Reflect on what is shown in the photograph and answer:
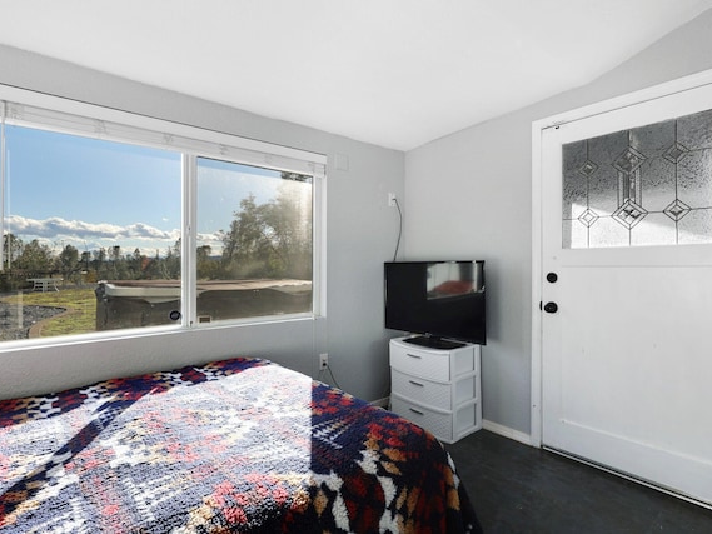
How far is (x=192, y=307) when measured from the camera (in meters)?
2.43

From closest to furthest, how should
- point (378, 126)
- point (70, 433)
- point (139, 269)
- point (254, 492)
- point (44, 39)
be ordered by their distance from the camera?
point (254, 492) → point (70, 433) → point (44, 39) → point (139, 269) → point (378, 126)

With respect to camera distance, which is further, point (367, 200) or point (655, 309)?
point (367, 200)

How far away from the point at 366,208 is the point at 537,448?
2.16 m

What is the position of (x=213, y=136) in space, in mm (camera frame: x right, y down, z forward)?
(-917, -838, 2436)

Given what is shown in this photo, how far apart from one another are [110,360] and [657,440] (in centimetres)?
301

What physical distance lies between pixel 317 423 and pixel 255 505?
1.57 ft

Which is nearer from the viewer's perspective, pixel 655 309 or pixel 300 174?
pixel 655 309

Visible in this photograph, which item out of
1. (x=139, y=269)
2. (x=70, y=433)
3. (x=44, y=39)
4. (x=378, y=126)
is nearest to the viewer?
(x=70, y=433)

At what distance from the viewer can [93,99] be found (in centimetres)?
205

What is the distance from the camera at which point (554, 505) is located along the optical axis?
190cm

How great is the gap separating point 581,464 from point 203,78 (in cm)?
320

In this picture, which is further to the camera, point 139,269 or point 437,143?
point 437,143

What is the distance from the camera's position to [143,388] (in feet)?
6.30

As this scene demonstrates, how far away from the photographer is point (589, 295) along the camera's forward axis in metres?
2.26

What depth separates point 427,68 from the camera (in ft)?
7.08

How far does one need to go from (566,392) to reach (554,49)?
6.58 feet

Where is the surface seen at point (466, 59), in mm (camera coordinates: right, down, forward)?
(613, -1154, 2081)

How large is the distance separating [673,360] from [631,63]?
1658mm

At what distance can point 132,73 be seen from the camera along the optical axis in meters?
2.09

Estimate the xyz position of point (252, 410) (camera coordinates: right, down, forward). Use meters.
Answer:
(-0.45, 0.63, 1.64)

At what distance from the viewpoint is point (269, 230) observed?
9.21 feet

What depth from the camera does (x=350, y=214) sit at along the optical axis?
10.2 feet
